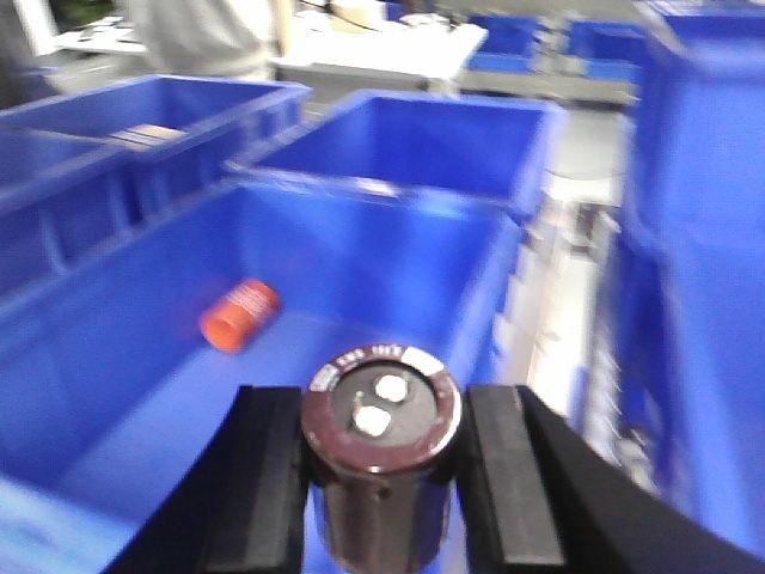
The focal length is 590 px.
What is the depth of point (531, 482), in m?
0.085
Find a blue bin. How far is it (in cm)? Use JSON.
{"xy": [395, 256], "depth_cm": 63.1}
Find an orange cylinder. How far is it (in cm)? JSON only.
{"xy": [240, 311], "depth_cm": 62.7}
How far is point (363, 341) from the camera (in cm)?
61.6
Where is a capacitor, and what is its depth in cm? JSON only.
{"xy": [380, 459], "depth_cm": 9.0}
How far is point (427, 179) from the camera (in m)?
1.014
